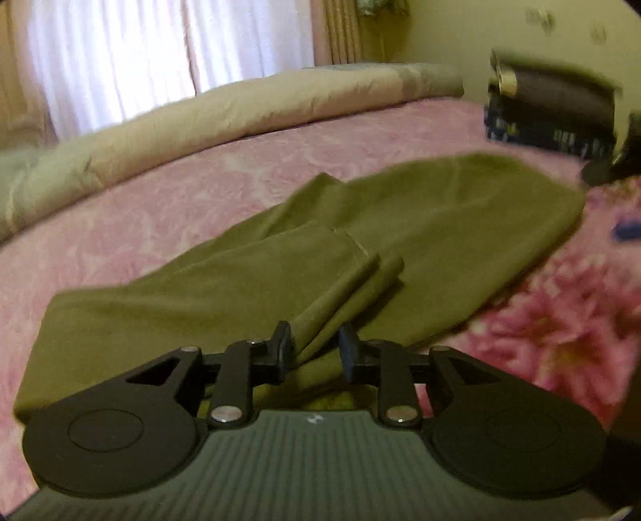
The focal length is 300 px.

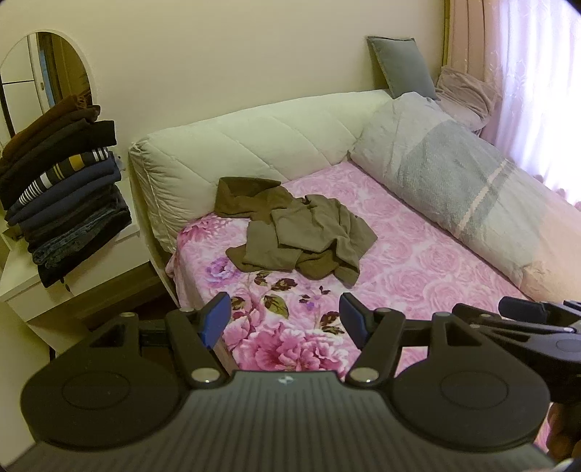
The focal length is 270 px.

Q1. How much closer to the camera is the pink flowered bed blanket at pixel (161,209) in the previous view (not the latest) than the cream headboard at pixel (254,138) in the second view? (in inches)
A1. 20 in

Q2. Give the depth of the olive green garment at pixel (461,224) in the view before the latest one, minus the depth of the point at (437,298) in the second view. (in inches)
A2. -15 in

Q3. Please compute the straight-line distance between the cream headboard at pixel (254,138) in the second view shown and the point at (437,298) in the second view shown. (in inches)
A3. 31 in

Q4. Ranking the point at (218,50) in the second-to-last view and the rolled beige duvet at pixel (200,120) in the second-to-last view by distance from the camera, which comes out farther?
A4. the point at (218,50) in the second-to-last view

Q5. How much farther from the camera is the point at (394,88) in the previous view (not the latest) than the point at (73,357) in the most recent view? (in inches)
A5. 27 in

